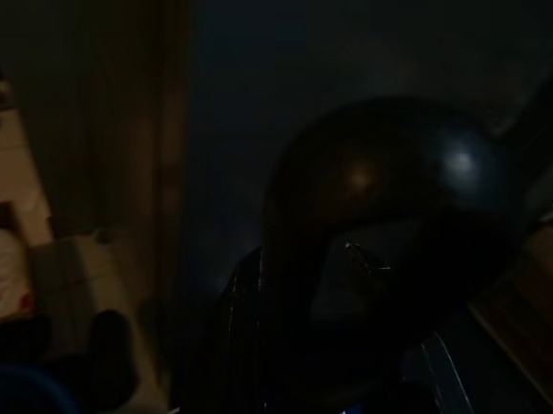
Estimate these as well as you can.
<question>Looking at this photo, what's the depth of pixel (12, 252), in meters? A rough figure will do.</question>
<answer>I'd estimate 0.78 meters.</answer>
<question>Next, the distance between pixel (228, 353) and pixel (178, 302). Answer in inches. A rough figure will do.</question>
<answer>Straight line: 16 inches.</answer>
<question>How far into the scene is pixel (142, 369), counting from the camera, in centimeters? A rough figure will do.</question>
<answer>Roughly 82 centimeters.</answer>
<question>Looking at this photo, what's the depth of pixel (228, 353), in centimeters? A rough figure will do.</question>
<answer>Estimated at 7 centimeters.</answer>
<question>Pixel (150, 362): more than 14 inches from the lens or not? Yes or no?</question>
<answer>Yes.</answer>
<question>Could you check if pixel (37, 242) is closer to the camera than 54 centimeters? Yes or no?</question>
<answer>No.</answer>
